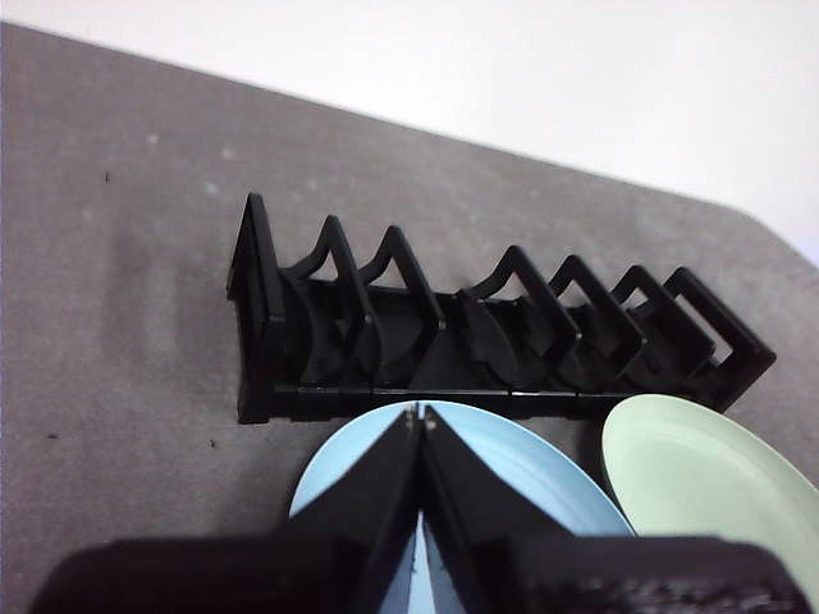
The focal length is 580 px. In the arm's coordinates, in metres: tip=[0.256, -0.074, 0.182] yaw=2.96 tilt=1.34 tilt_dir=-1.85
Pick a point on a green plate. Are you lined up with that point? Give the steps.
Green plate: pixel (698, 475)
Spot straight below the gripper: below the image
Error right in the image ≈ 0.285 m
Error up in the image ≈ 0.202 m
Image right, in the arm's axes = (cos(yaw), sin(yaw)) = (cos(2.96), sin(2.96)) = (-0.984, 0.181)
Image up, in the arm's axes = (-sin(yaw), cos(yaw)) = (-0.181, -0.984)
Move = error right · image right + error up · image up = 0.285 · (-0.984, 0.181) + 0.202 · (-0.181, -0.984) = (-0.317, -0.147) m
Target = tip + move = (0.256, -0.074) + (-0.317, -0.147) = (-0.061, -0.221) m
Distance to move = √((-0.317)² + (-0.147)²) = 0.349 m
Lined up (within 0.02 m)? 0.349 ≥ 0.02, so no
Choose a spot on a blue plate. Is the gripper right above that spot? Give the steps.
Blue plate: pixel (512, 467)
Spot straight below the gripper: below the image
Error right in the image ≈ 0.123 m
Error up in the image ≈ 0.157 m
Image right, in the arm's axes = (cos(yaw), sin(yaw)) = (cos(2.96), sin(2.96)) = (-0.984, 0.181)
Image up, in the arm's axes = (-sin(yaw), cos(yaw)) = (-0.181, -0.984)
Move = error right · image right + error up · image up = 0.123 · (-0.984, 0.181) + 0.157 · (-0.181, -0.984) = (-0.149, -0.132) m
Target = tip + move = (0.256, -0.074) + (-0.149, -0.132) = (0.107, -0.206) m
Distance to move = √((-0.149)² + (-0.132)²) = 0.199 m
Lined up (within 0.02 m)? 0.199 ≥ 0.02, so no
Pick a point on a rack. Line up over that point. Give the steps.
Rack: pixel (486, 335)
Spot straight below the gripper: below the image
Error right in the image ≈ 0.108 m
Error up in the image ≈ 0.263 m
Image right, in the arm's axes = (cos(yaw), sin(yaw)) = (cos(2.96), sin(2.96)) = (-0.984, 0.181)
Image up, in the arm's axes = (-sin(yaw), cos(yaw)) = (-0.181, -0.984)
Move = error right · image right + error up · image up = 0.108 · (-0.984, 0.181) + 0.263 · (-0.181, -0.984) = (-0.154, -0.239) m
Target = tip + move = (0.256, -0.074) + (-0.154, -0.239) = (0.102, -0.313) m
Distance to move = √((-0.154)² + (-0.239)²) = 0.284 m
Lined up already (within 0.02 m)? 0.284 ≥ 0.02, so no
